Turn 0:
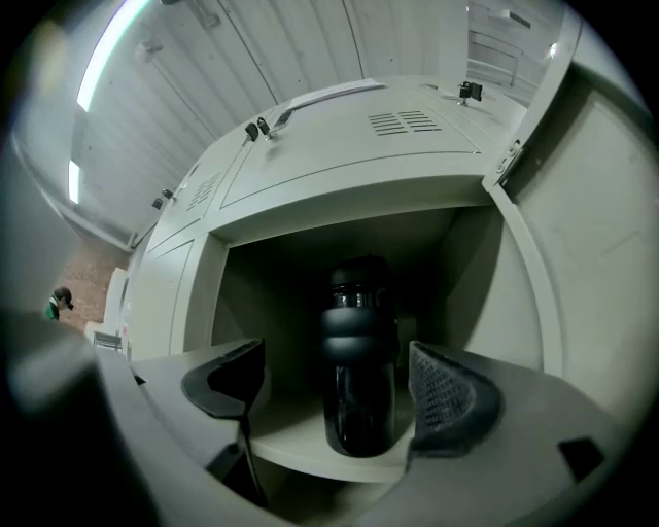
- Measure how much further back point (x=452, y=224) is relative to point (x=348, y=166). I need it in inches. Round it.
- 2 inches
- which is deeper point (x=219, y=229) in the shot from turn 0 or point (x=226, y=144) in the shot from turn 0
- point (x=226, y=144) in the shot from turn 0
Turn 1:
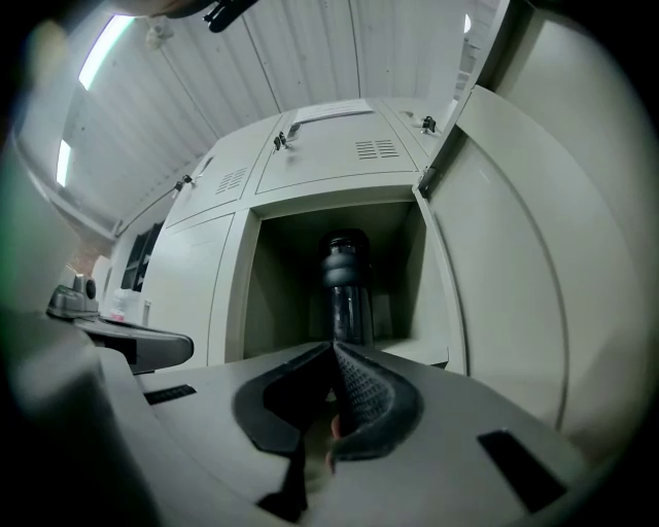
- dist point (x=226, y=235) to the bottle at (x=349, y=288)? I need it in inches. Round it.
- 8 inches
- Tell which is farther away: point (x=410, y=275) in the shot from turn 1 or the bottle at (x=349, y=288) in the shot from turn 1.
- point (x=410, y=275) in the shot from turn 1
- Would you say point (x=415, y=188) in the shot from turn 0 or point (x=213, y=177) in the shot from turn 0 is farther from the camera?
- point (x=213, y=177) in the shot from turn 0
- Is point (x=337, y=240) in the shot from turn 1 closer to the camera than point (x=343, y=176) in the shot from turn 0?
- nope
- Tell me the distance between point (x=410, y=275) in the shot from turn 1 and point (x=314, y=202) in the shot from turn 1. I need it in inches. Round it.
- 9 inches
